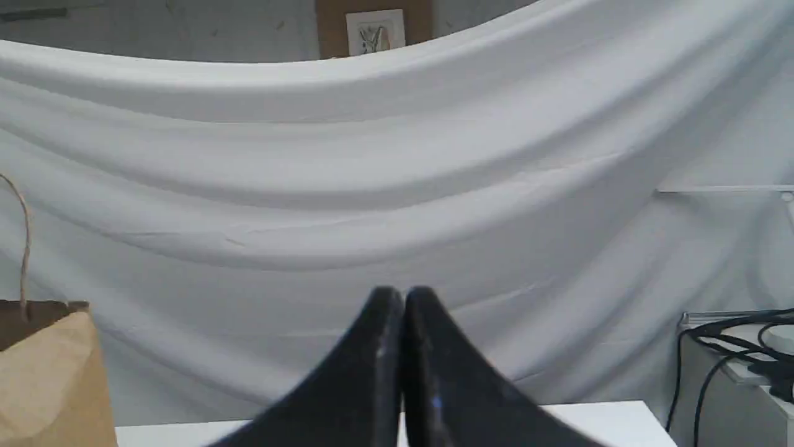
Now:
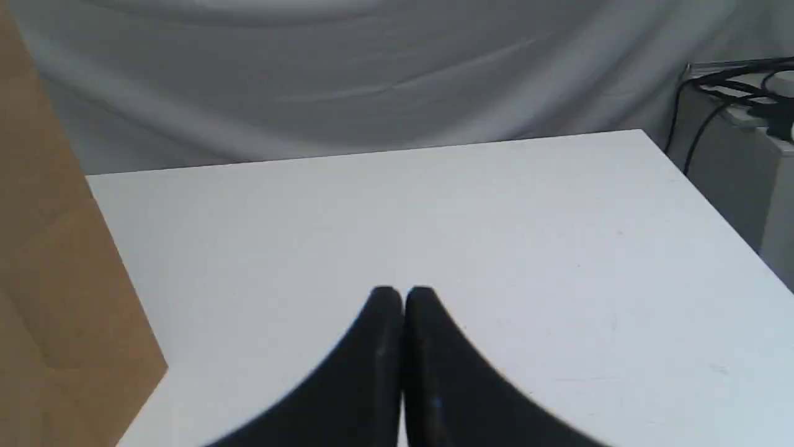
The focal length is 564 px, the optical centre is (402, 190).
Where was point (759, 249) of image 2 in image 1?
out of view
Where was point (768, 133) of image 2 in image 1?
[771, 392]
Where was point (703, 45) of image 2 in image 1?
[696, 297]
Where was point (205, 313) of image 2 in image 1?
out of view
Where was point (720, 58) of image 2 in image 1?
[714, 308]
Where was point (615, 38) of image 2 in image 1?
[611, 288]
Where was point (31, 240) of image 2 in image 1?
out of view
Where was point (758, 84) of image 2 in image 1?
[754, 338]
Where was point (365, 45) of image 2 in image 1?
[377, 287]
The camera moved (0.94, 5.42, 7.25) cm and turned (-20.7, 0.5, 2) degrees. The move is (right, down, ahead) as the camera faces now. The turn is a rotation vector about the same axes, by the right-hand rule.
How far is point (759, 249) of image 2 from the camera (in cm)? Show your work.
In image 1: out of view, so can't triangulate
Depth by eye ~ 96.5 cm
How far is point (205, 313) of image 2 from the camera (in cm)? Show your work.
In image 1: out of view, so can't triangulate
Depth by eye ~ 43.6 cm
